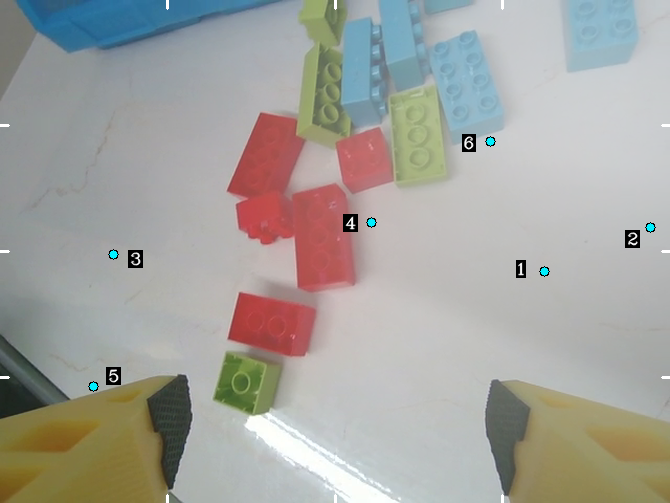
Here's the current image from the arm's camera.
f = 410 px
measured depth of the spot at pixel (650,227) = 0.213 m
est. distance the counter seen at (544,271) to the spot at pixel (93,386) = 0.335 m
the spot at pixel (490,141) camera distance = 0.254 m
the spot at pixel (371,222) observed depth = 0.270 m
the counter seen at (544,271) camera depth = 0.226 m
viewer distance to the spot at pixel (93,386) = 0.322 m
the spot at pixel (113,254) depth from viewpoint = 0.348 m
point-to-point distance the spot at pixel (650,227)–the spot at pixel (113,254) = 0.378 m
